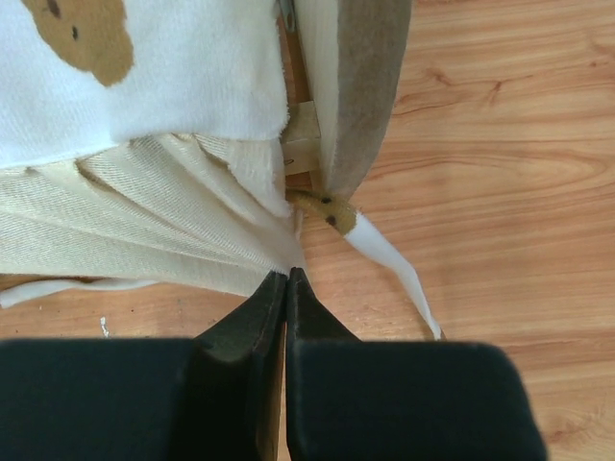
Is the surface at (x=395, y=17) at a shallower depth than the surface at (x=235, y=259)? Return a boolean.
True

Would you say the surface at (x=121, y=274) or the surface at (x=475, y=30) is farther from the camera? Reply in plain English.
Between the surface at (x=121, y=274) and the surface at (x=475, y=30), the more distant from the lens is the surface at (x=475, y=30).

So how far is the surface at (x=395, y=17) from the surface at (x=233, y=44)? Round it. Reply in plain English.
Measured in 3D, the distance from the surface at (x=395, y=17) to the surface at (x=233, y=44) is 6 cm.

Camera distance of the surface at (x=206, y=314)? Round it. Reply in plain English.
The camera sees the surface at (x=206, y=314) at a depth of 24 cm.

